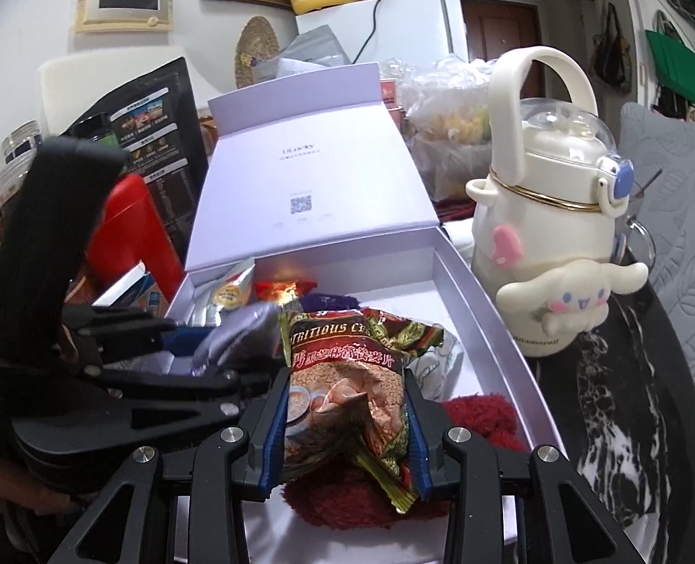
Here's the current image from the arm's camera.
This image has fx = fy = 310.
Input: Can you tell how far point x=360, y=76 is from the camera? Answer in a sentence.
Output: The range from the camera to point x=360, y=76 is 322 mm.
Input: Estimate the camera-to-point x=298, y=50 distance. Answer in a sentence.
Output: The camera sees point x=298, y=50 at a depth of 425 mm.
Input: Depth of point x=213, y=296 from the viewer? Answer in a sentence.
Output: In this image, the depth of point x=213, y=296 is roughly 209 mm.
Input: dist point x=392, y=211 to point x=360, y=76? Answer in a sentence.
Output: Point x=392, y=211 and point x=360, y=76 sit about 216 mm from each other.
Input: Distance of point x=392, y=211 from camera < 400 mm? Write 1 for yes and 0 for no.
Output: 1
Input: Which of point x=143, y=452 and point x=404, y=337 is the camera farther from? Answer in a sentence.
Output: Out of point x=143, y=452 and point x=404, y=337, the one further from the camera is point x=404, y=337.
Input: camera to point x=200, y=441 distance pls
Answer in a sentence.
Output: The camera is separated from point x=200, y=441 by 84 mm.
